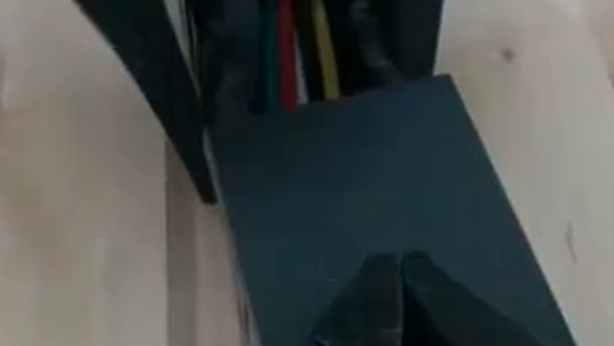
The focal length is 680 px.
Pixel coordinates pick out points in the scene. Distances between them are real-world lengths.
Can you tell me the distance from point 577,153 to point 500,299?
0.290ft

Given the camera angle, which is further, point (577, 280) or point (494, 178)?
point (577, 280)

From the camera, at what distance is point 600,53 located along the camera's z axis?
0.208 meters

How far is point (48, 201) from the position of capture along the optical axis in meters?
0.178

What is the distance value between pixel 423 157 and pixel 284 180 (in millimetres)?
28

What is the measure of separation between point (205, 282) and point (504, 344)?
0.105 meters

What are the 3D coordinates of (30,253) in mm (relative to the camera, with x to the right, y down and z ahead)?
(-69, 20, 171)

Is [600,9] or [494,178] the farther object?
[600,9]

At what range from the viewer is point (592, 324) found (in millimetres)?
162

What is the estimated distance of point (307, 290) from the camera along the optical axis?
0.118 m

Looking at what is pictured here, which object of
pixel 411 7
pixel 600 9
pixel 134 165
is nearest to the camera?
pixel 411 7

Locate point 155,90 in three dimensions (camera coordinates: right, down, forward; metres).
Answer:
(-0.034, -0.019, 0.155)

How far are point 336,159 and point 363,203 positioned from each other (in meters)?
0.011

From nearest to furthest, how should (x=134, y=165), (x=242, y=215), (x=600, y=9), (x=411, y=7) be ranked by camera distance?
1. (x=242, y=215)
2. (x=411, y=7)
3. (x=134, y=165)
4. (x=600, y=9)

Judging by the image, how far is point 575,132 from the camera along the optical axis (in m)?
0.191

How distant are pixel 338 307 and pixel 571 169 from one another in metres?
0.125

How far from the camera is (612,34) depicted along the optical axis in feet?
0.692

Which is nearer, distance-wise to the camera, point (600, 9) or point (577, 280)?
point (577, 280)

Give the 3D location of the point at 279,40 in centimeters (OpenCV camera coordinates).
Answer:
(-0.6, -3.1, 16.0)

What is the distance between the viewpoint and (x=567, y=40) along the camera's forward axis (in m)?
0.210

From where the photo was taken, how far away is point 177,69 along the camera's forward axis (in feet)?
0.501

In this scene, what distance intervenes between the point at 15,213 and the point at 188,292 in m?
0.051

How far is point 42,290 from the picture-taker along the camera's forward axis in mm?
166
